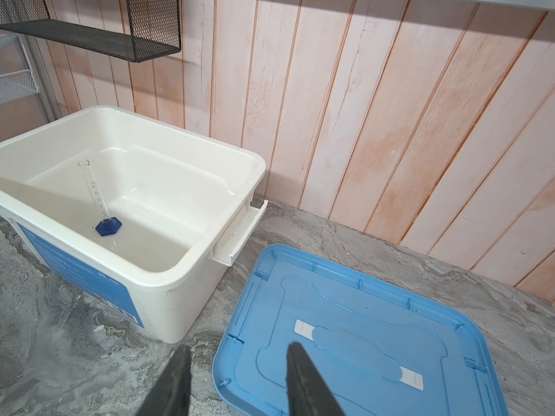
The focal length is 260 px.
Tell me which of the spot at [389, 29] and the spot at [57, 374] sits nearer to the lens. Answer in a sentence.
The spot at [57, 374] is the nearer one.

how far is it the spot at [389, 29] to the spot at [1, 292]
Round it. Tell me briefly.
65 centimetres or so.

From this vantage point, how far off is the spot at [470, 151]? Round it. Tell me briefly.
About 44 centimetres.

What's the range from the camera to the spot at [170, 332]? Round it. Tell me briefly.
Somewhere near 30 centimetres.

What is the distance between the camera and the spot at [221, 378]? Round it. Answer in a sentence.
It's 31 centimetres away.

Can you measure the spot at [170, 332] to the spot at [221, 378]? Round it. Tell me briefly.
Estimated: 8 centimetres.

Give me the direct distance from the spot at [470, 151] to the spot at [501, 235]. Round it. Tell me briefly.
Approximately 15 centimetres.

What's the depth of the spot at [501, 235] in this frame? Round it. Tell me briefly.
Roughly 49 centimetres.

